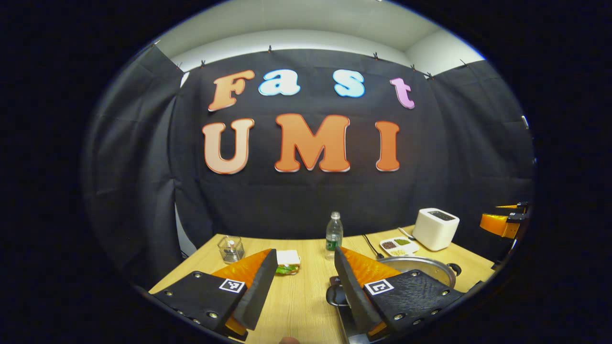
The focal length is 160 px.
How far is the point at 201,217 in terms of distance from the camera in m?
0.795

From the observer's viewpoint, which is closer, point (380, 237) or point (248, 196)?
point (380, 237)

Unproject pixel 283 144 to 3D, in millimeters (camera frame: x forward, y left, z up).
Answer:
(705, 107, 163)

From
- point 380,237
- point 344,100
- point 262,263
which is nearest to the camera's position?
point 262,263

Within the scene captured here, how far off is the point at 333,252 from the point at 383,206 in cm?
43.2

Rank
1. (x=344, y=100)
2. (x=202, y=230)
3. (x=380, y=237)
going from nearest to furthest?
(x=380, y=237)
(x=344, y=100)
(x=202, y=230)

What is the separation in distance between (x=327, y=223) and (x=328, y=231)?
267 millimetres

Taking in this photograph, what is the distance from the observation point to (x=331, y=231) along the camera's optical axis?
0.478m

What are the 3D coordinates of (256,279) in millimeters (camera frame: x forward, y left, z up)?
(80, 36, -85)

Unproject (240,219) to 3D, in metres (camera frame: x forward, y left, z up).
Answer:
(0.752, 0.360, -0.277)

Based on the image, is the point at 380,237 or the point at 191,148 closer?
the point at 380,237

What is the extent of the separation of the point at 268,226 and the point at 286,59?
1143 millimetres

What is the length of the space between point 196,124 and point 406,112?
1286 mm

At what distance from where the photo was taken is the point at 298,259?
0.455 meters

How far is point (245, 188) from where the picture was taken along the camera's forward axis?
2.403 ft

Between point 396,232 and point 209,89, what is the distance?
1473 mm

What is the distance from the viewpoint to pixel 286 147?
706mm

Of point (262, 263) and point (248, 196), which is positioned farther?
point (248, 196)

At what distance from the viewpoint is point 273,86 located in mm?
700

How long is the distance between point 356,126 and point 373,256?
0.676 metres

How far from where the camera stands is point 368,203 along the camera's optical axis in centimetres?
73.5

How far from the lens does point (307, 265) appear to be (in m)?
0.464

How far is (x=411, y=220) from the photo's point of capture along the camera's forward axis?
29.57 inches
